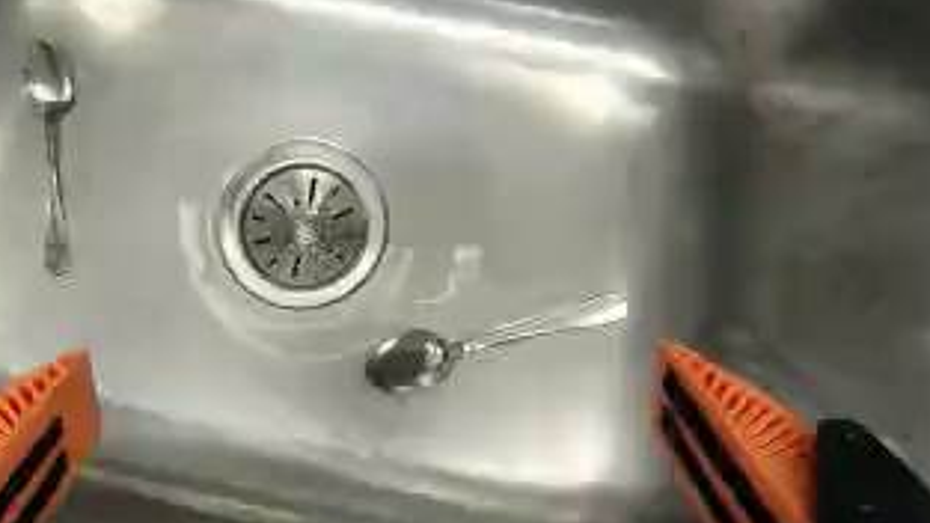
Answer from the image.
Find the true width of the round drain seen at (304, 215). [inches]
4.4 inches.

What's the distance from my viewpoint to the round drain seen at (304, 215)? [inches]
18.9 inches.

